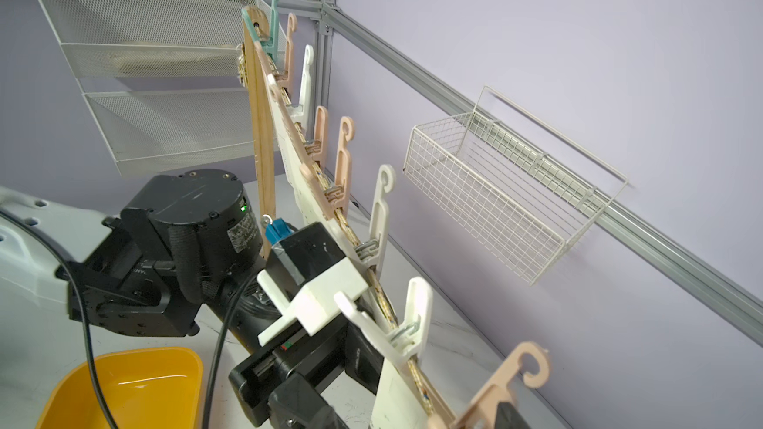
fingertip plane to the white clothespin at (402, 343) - 42 millimetres.
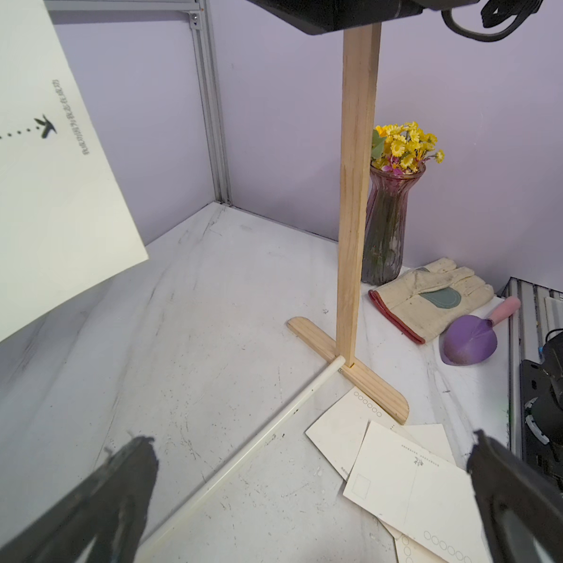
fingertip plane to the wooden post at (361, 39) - 229 millimetres.
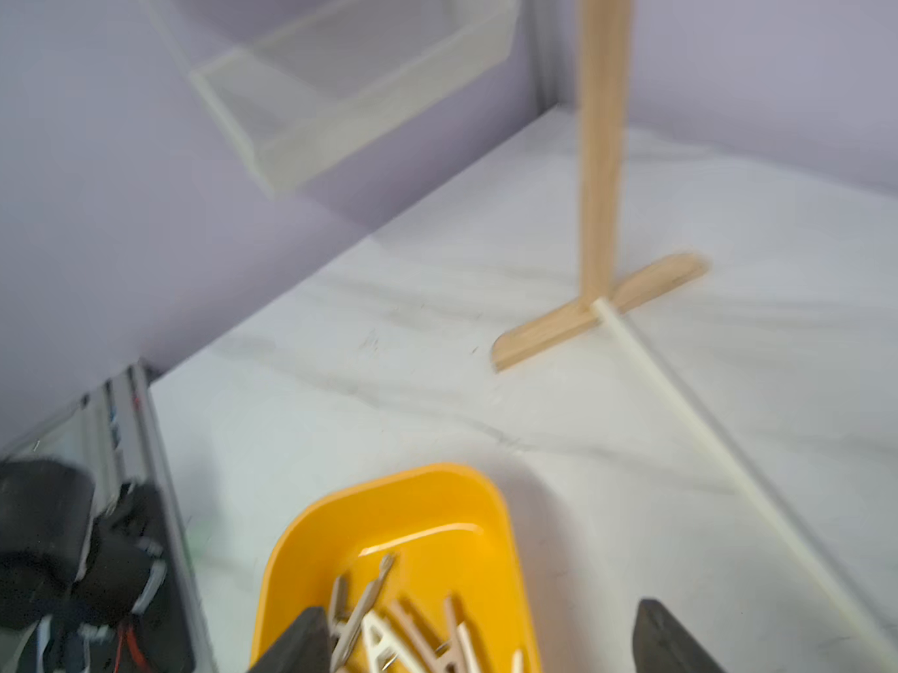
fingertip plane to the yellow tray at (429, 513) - 189 millimetres.
